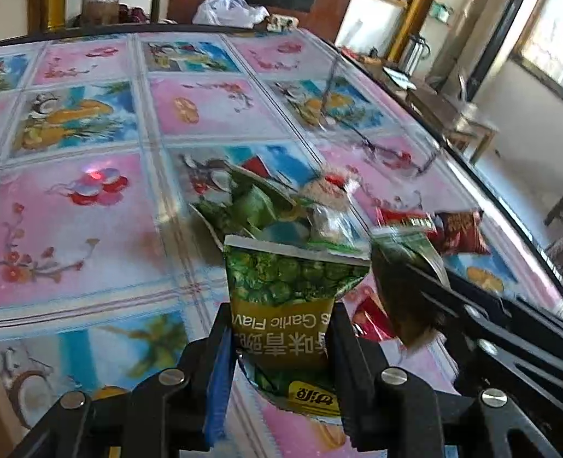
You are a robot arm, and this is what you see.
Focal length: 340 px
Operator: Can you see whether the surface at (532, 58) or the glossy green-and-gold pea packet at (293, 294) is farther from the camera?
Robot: the surface at (532, 58)
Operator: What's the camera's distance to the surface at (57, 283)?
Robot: 168mm
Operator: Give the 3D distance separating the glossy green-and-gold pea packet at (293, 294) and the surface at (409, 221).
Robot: 194mm
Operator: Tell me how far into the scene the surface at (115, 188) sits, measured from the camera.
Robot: 228mm
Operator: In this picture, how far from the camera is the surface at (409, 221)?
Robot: 270mm
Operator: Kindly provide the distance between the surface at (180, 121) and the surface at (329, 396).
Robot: 283mm
